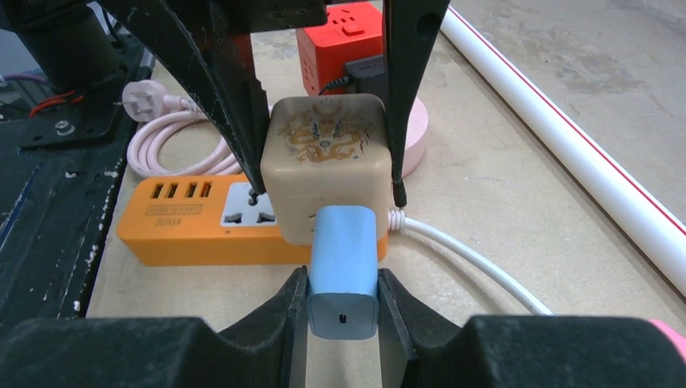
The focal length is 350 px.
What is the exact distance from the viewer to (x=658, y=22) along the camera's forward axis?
427mm

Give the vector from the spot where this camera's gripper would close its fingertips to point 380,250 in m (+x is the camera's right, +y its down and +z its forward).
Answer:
(0.020, 0.004, 0.060)

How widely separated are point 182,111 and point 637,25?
0.529 meters

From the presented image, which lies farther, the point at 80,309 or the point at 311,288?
the point at 80,309

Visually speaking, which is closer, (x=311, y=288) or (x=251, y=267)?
(x=311, y=288)

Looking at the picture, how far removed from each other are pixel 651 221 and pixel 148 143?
359mm

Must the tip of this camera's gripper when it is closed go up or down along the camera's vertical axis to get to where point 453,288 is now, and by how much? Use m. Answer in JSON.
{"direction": "down", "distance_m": 0.027}

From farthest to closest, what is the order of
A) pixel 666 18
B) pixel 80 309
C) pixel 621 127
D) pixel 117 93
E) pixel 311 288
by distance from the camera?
pixel 666 18
pixel 117 93
pixel 621 127
pixel 80 309
pixel 311 288

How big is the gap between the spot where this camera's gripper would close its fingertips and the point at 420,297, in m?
0.075

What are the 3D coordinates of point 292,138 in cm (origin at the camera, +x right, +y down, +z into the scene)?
(-2.5, -2.6, 15.4)

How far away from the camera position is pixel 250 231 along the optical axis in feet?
0.649

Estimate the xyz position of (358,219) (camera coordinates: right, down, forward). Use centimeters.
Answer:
(0.4, 0.8, 14.4)

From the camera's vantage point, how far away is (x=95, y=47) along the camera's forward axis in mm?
319

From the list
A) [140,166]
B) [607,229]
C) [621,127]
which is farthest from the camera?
[621,127]

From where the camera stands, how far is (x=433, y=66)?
14.44 inches

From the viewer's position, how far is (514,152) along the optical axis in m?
0.280

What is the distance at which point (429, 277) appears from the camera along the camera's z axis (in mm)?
210

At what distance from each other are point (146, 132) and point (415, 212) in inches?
8.97

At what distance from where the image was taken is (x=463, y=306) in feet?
0.650

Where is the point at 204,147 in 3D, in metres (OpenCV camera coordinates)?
(-0.121, -0.043, 0.290)

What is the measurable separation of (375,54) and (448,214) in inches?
4.64

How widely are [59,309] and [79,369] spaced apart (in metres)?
0.226

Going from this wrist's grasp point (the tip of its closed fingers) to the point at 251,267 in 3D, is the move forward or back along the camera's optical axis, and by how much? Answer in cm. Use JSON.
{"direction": "forward", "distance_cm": 6.9}

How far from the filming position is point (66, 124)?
0.290 meters

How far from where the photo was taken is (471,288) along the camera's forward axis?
0.205 metres

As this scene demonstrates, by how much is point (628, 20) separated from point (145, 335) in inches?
23.32

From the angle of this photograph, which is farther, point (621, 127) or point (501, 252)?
point (621, 127)
